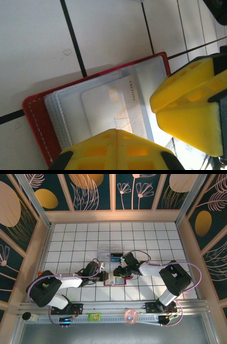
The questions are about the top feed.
<question>The white card at (116, 106): still ahead of the fingertips after they advance 4.6 centimetres in the direction they face?
(A) No
(B) Yes</question>
<answer>(A)</answer>
<question>The white card at (116, 106) is the target. How far do I shift sideways and vertically to align? (in cm)</question>
<answer>right by 0.2 centimetres; up by 0.8 centimetres</answer>
